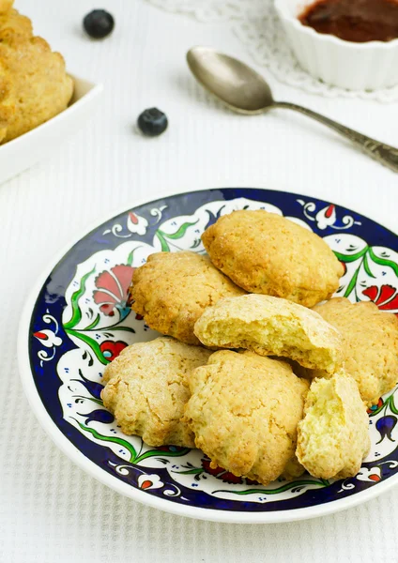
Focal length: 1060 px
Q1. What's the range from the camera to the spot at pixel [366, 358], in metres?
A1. 0.416

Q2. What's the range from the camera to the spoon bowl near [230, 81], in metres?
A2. 0.630

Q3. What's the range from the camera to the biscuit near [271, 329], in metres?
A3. 0.399

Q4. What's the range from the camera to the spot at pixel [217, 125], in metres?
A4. 0.622

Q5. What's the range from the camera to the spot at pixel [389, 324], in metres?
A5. 0.432

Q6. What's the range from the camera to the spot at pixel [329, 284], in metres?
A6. 0.447

